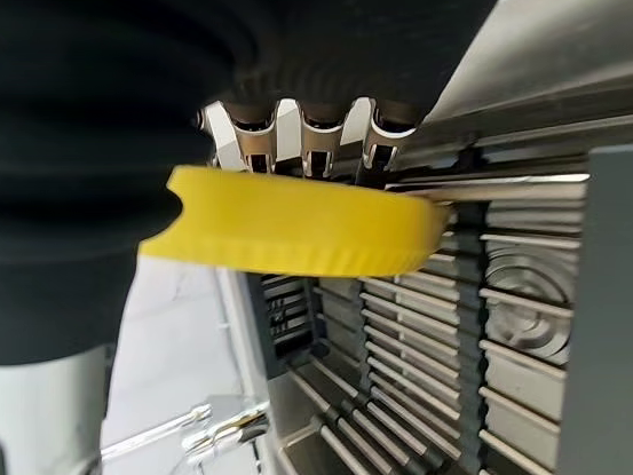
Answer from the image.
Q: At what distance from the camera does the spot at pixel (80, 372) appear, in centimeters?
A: From where the picture was taken, the spot at pixel (80, 372) is about 5.8 centimeters away.
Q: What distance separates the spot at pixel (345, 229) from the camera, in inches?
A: From where the picture was taken, the spot at pixel (345, 229) is about 5.6 inches away.
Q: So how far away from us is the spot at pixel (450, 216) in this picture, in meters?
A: The z-distance from the camera to the spot at pixel (450, 216) is 0.178 meters.
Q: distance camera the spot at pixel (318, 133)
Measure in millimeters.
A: In camera coordinates, the spot at pixel (318, 133) has a depth of 151 millimeters.
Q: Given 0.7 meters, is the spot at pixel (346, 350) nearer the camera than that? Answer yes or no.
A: yes
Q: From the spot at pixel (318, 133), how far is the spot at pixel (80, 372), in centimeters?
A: The real-world distance between the spot at pixel (318, 133) and the spot at pixel (80, 372) is approximately 12.1 centimeters.
